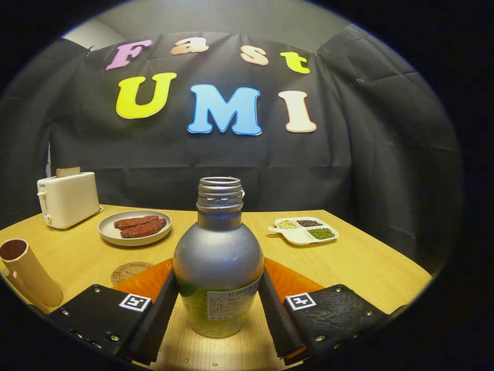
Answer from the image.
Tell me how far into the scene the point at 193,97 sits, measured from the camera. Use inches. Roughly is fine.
That's 25 inches.
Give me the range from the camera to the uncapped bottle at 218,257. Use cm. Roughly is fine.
The depth is 9 centimeters.
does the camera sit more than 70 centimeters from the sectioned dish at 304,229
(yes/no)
no
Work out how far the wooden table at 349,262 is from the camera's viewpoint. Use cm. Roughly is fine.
Estimated at 26 centimeters.
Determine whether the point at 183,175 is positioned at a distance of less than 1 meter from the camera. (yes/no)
yes
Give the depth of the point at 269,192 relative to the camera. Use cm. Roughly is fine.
That's 75 centimeters.
